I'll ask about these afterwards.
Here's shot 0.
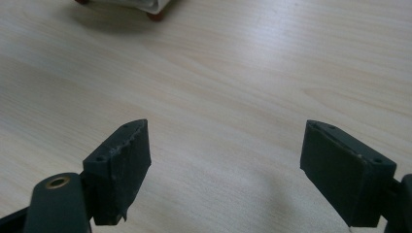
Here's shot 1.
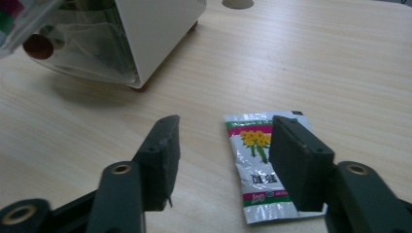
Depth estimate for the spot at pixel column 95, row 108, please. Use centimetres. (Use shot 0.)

15.1 cm

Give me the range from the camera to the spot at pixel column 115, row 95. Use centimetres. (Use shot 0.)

15.7 cm

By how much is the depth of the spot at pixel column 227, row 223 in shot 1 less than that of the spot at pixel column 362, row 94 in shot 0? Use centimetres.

2.8 cm

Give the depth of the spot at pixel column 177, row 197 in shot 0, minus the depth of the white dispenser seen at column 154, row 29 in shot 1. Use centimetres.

-5.2 cm

